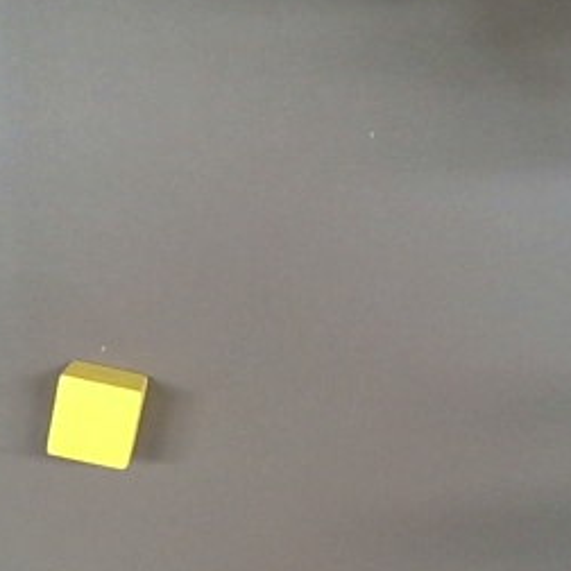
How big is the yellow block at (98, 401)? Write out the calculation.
Real size ≈ 6.0 cm
Edges: (87, 461), (106, 365)
Size in the image = √((106 - 87)² + (461 - 365)²) = 98 px
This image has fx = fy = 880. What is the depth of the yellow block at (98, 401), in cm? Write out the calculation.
Depth = focal length × real size / size in the image = 880 × 6.0 / 98 = 53.9 cm
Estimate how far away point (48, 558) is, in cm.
59.1
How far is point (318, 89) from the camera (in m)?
0.521
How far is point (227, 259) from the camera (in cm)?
54.4
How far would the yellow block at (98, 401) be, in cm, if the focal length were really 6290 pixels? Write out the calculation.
Depth = focal length × real size / size in the image = 6290 × 6.0 / 98 = 385.1 cm
